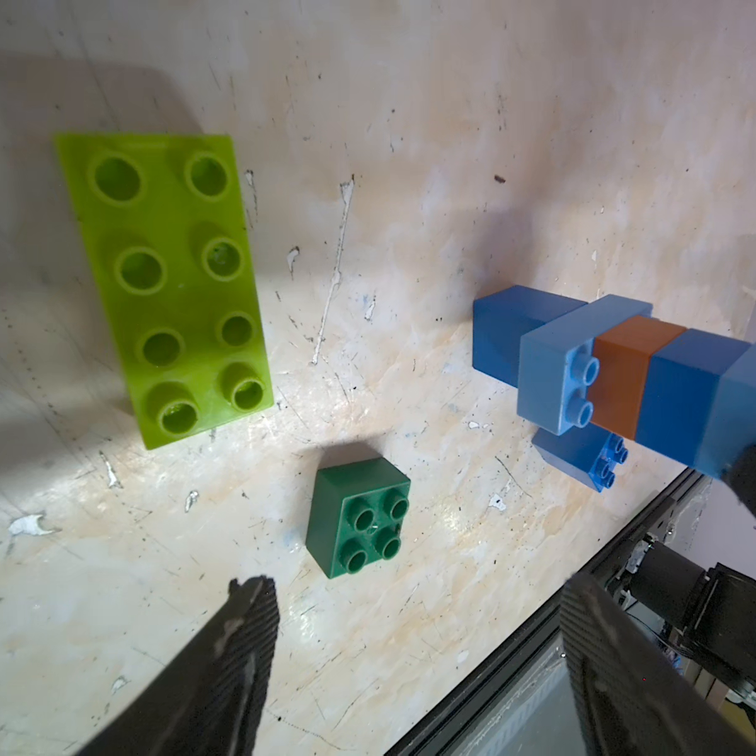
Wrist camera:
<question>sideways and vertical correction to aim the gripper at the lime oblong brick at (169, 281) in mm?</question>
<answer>Correction is 53 mm left and 61 mm up.</answer>
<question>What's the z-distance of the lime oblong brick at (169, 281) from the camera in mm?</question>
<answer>Roughly 92 mm.</answer>
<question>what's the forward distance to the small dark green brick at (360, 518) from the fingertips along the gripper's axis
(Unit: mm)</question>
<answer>Roughly 50 mm.</answer>
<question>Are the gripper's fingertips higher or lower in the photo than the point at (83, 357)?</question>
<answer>The gripper's fingertips are lower in the photo.</answer>
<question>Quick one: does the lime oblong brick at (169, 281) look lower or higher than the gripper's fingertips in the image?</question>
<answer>The lime oblong brick at (169, 281) is higher in the image.</answer>
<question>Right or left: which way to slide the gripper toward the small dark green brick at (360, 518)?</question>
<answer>The answer is left.</answer>
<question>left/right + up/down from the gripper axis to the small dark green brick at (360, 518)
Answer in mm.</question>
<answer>It's 20 mm left and 27 mm down in the gripper's frame.</answer>
